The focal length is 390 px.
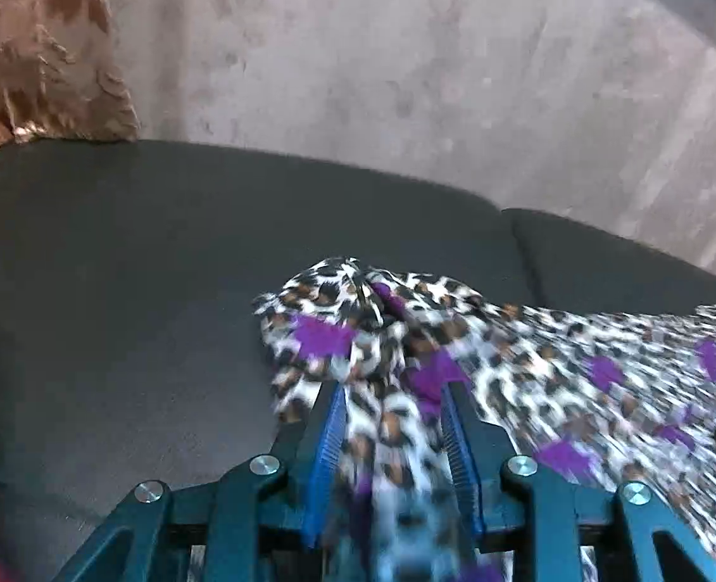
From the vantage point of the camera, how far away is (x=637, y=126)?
280mm

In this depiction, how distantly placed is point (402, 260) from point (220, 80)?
0.794 feet

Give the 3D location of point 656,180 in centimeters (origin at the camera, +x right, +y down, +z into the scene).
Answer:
(31.8, -11.8, 31.1)

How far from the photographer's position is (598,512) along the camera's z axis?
0.201ft

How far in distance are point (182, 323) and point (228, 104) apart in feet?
0.753

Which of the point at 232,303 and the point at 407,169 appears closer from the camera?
the point at 232,303

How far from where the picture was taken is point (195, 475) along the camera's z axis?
156mm

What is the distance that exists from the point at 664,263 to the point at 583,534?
0.401 metres

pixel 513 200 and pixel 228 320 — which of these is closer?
pixel 228 320

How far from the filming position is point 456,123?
0.320 m

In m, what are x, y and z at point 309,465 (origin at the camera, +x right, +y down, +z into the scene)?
(-0.012, 0.040, 0.082)

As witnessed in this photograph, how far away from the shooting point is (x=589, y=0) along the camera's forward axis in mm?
210

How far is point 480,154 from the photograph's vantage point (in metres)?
0.337

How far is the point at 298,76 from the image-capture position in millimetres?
304

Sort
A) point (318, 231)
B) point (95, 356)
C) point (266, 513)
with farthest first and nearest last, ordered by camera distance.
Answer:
point (318, 231) → point (95, 356) → point (266, 513)

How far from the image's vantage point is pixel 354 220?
0.289 metres

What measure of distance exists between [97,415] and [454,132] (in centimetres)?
34.9

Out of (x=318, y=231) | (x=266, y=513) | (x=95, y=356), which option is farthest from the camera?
(x=318, y=231)

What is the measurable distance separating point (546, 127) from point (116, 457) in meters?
0.406

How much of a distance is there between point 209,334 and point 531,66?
1.059 feet

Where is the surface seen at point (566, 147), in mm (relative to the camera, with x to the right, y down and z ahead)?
(198, -138, 314)

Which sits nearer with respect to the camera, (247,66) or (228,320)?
(228,320)

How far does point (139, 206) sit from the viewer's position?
269 millimetres
